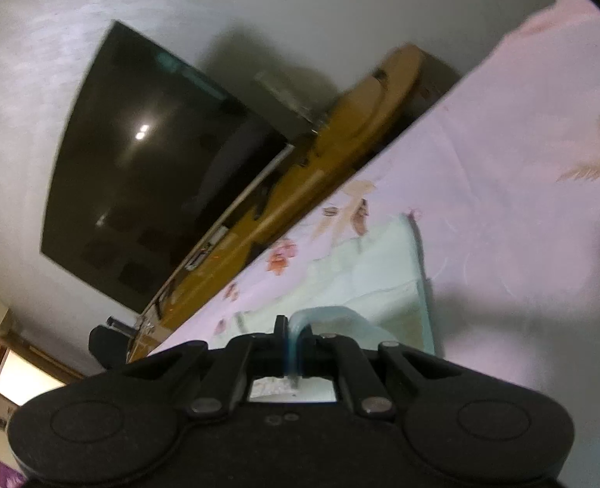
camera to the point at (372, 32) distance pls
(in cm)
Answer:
77.4cm
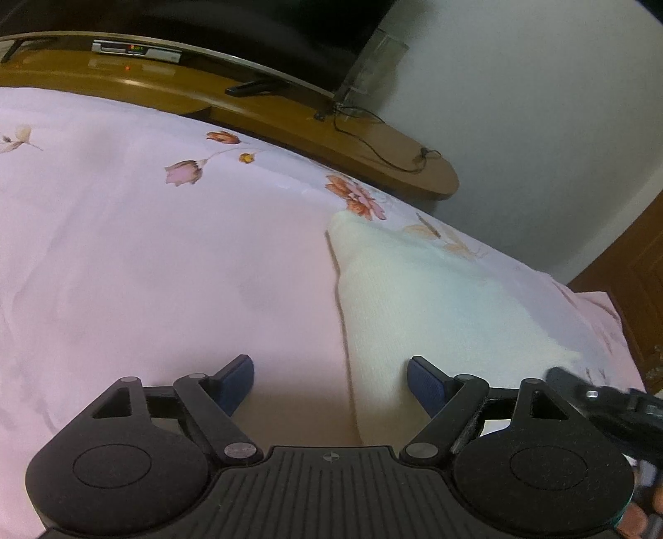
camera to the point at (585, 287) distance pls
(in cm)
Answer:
130.7cm
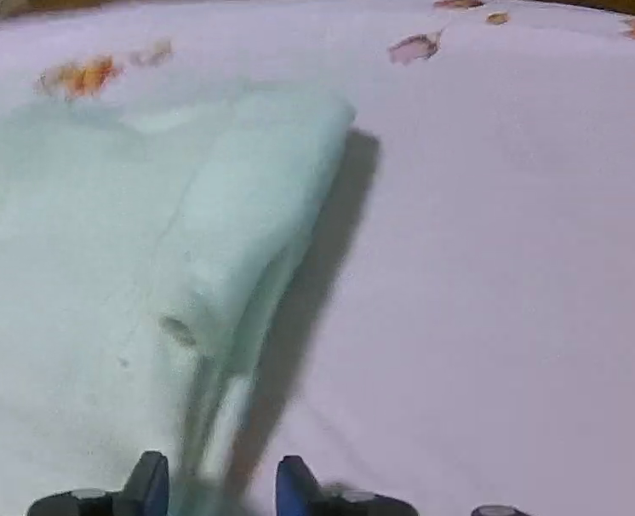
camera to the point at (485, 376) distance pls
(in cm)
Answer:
19.9cm
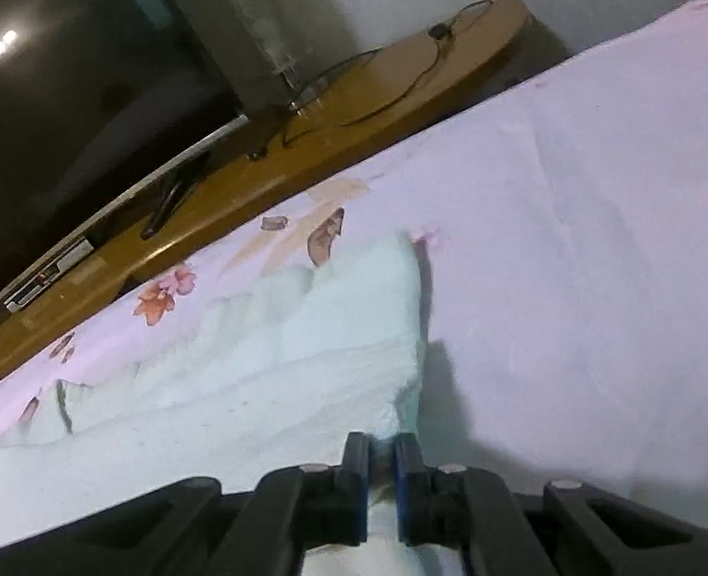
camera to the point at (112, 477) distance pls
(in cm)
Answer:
23.2cm
